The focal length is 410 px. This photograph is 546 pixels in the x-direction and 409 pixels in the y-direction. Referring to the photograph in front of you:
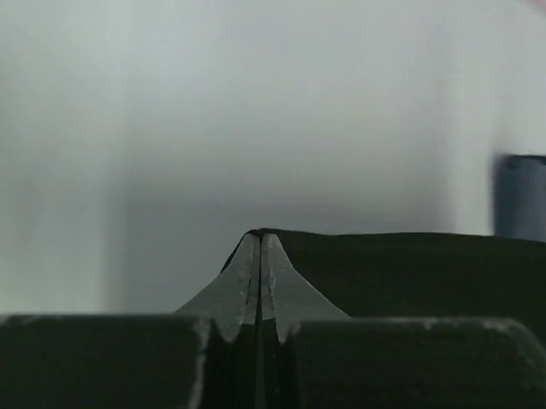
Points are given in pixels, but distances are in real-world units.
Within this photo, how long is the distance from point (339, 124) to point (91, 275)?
312mm

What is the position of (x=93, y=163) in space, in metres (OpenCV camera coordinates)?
(-0.153, -0.035, 0.347)

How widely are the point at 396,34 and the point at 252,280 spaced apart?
54.4 centimetres

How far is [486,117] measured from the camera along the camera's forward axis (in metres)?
0.646

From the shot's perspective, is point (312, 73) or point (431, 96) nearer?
point (312, 73)

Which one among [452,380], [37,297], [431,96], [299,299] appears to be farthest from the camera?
[431,96]

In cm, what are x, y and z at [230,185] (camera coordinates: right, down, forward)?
(-4.4, -2.0, 41.2)

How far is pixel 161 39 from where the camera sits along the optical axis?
0.385m

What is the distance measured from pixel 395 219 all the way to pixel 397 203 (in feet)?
0.068

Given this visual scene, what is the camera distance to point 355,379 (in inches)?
1.28

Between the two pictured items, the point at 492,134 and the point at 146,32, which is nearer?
the point at 146,32

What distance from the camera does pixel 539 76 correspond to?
74.4 cm

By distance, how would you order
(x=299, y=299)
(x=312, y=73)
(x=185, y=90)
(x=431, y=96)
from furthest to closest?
(x=431, y=96), (x=312, y=73), (x=185, y=90), (x=299, y=299)

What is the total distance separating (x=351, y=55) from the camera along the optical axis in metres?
0.509

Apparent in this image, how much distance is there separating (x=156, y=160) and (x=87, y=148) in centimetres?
5.9

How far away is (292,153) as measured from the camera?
453mm

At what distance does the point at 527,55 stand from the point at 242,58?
57.3 cm

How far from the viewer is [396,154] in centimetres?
53.7

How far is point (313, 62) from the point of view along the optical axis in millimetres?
477

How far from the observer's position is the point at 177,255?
1.256 feet

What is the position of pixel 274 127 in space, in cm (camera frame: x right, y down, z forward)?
(0.0, -8.3, 44.3)

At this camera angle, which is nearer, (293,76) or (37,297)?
(37,297)

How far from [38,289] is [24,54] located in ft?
0.619
